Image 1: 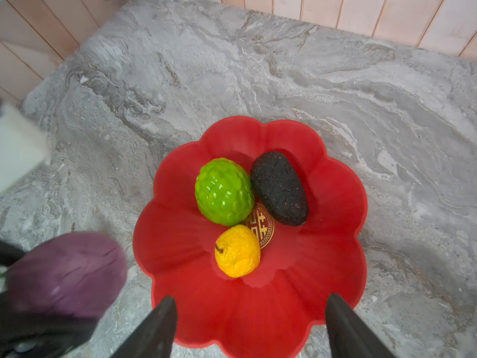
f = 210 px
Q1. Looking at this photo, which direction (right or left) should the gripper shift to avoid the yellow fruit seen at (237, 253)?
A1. Right.

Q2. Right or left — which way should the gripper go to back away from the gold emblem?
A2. Left.

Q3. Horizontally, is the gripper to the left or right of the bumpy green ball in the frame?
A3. Right.

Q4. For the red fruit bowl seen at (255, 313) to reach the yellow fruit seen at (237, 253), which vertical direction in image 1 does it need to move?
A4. Up.

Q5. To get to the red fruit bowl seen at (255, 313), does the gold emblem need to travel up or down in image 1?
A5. Down.

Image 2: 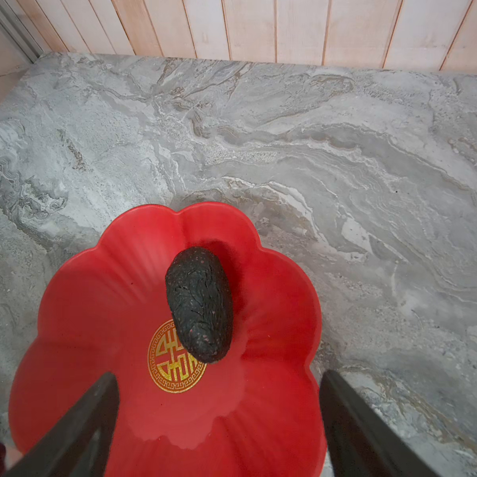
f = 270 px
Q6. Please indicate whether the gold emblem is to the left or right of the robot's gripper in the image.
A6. Left.

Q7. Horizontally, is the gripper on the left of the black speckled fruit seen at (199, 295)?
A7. Nope.

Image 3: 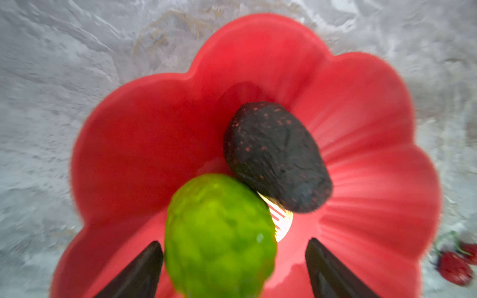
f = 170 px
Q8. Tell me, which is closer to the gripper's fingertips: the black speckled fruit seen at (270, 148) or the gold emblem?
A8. The black speckled fruit.

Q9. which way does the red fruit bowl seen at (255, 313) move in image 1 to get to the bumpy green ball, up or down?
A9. Up.

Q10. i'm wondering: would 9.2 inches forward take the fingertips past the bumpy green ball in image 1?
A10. Yep.

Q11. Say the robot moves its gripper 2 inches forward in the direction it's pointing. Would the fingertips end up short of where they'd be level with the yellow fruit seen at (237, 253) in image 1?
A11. Yep.

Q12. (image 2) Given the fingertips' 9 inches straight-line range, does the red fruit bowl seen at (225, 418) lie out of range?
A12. Nope.

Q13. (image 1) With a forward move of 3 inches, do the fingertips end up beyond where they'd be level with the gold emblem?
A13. Nope.

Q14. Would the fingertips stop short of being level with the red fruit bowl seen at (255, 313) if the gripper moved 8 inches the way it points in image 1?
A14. Nope.

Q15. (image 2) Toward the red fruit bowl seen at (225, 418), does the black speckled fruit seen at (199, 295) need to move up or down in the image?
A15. Down.

